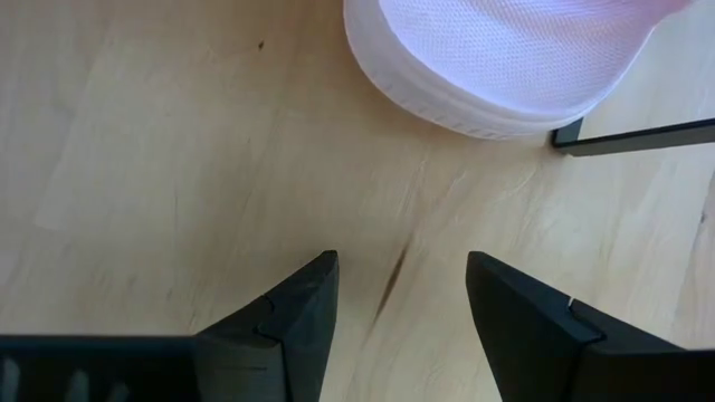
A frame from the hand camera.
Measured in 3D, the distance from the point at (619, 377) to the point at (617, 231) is 0.121 meters.
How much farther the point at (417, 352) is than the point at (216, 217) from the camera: 0.022 meters.
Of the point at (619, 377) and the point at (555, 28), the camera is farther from the point at (555, 28).
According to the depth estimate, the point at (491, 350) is 0.084 meters from the camera.
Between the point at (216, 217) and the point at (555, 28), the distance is 0.103 meters.
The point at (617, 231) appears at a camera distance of 0.146 meters.
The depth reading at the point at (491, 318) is 0.083 meters.
